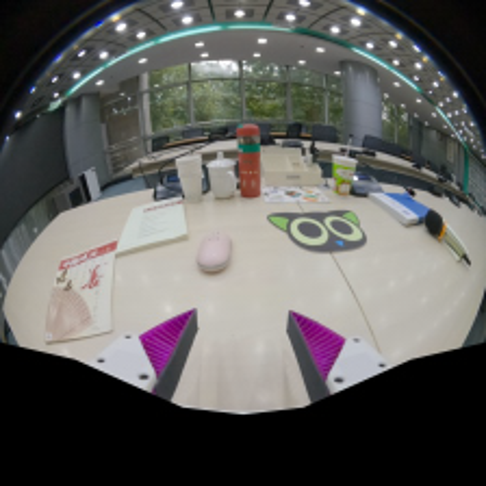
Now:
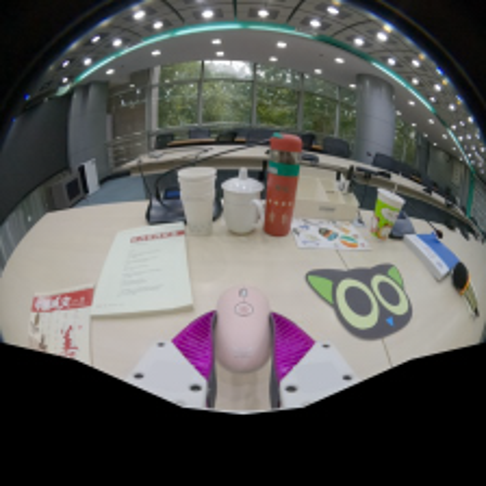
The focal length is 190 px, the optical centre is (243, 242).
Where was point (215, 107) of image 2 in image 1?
[207, 106]
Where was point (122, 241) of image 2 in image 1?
[137, 212]
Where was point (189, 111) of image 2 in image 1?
[181, 112]
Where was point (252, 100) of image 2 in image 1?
[241, 96]
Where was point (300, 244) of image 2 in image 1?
[267, 200]
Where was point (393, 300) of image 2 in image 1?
[345, 231]
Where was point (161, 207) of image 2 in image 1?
[164, 188]
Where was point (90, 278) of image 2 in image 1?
[113, 237]
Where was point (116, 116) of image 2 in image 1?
[109, 124]
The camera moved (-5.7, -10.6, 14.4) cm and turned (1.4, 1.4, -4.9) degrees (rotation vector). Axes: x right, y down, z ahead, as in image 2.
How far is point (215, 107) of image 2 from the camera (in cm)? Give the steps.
In image 1: (207, 106)
Lens distortion: too large to triangulate
Depth by eye: about 393.1 cm
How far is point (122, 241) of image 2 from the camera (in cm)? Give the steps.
In image 1: (137, 212)
Lens distortion: too large to triangulate
Depth by eye: about 37.1 cm
